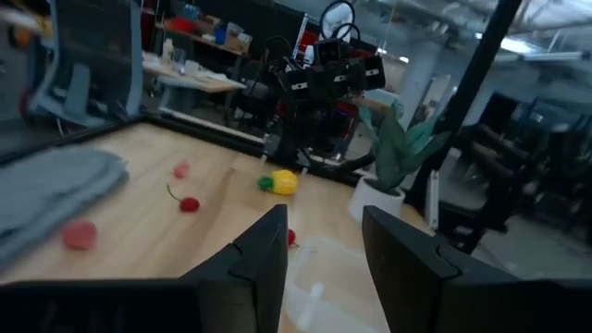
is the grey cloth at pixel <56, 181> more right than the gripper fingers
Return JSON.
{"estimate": false}
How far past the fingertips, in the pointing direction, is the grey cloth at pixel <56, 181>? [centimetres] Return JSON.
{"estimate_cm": 25.7}
